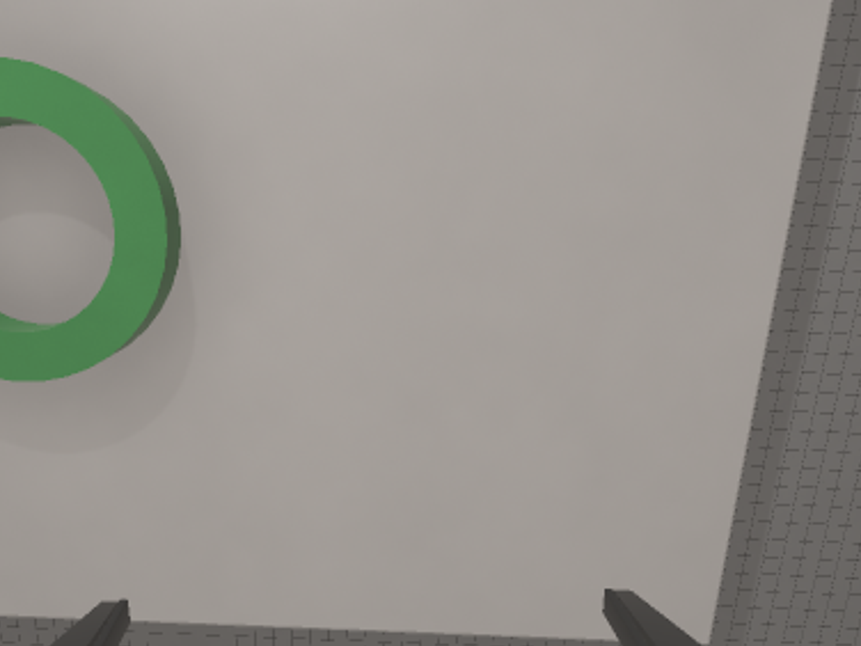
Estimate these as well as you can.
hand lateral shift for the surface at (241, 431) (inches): left 2
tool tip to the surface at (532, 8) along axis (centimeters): 17
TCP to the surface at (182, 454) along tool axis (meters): 0.17
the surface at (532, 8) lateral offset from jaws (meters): right 0.06
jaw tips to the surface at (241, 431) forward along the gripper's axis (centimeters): 17
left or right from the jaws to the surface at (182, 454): left
